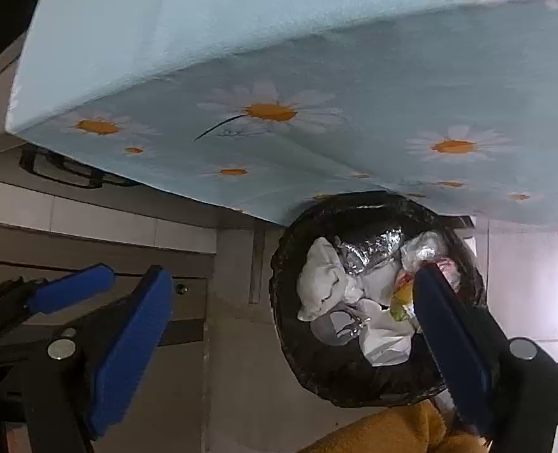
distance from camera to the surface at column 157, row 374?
0.997 metres.
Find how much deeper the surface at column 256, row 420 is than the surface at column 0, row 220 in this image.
0.455 metres.
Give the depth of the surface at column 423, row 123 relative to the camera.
0.159 metres.
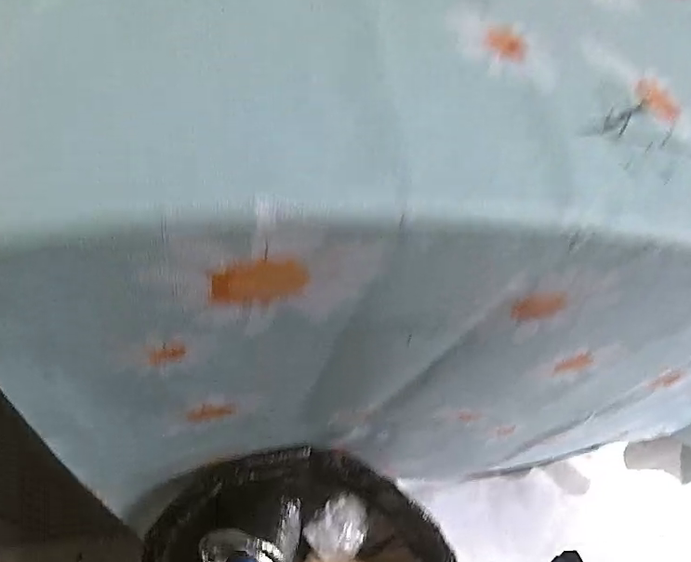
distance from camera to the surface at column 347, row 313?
0.176 metres.
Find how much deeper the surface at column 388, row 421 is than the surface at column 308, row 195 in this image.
0.216 metres.
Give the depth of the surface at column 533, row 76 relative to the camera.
0.177 metres.
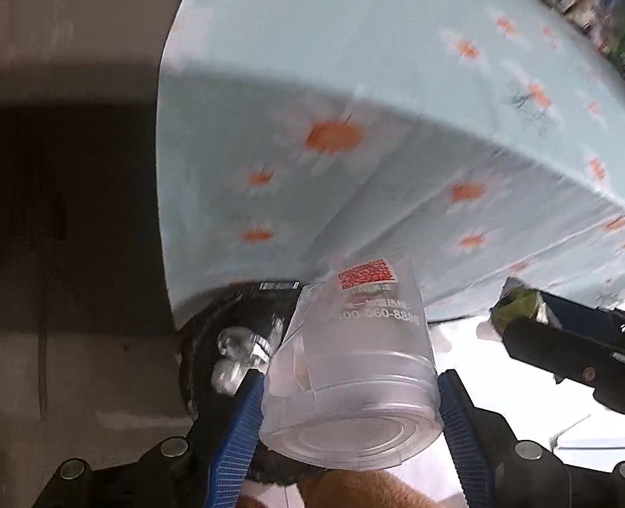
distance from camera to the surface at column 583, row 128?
0.240 metres.
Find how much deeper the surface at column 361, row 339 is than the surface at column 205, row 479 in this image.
0.035 metres.
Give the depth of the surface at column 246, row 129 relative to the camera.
0.154 metres.
